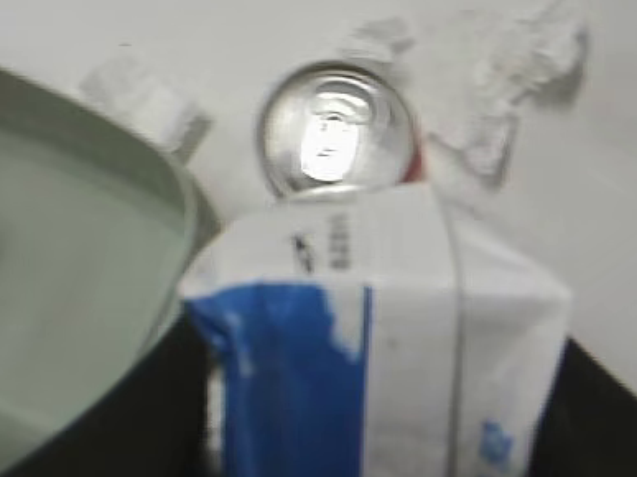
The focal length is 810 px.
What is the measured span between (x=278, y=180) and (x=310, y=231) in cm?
18.4

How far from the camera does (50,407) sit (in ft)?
1.347

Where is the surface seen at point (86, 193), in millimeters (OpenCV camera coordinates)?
(-121, -24, 431)

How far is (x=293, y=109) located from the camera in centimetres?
27.3

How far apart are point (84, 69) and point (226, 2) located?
86 mm

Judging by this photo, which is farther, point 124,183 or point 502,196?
point 124,183

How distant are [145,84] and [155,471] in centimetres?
37.9

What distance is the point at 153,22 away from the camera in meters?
0.448

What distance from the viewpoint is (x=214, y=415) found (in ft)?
0.287

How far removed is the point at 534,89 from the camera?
398 millimetres

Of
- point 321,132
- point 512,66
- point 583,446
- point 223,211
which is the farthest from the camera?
point 223,211

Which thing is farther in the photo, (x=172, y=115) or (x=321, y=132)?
(x=172, y=115)

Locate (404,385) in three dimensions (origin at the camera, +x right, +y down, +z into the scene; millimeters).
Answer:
(8, 14, 76)

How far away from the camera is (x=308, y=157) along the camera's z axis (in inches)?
10.59

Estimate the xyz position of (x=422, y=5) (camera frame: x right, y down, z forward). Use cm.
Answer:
(5.5, -12.5, 42.2)

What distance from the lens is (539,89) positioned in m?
0.400

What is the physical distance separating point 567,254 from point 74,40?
0.951ft

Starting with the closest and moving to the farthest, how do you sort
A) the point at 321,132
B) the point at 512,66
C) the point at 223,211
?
the point at 321,132
the point at 512,66
the point at 223,211

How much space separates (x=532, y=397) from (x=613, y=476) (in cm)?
1.4

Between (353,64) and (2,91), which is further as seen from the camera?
(2,91)

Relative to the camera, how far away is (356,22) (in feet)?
1.398

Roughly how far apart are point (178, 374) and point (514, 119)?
1.106 feet

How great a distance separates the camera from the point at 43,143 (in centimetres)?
43.8
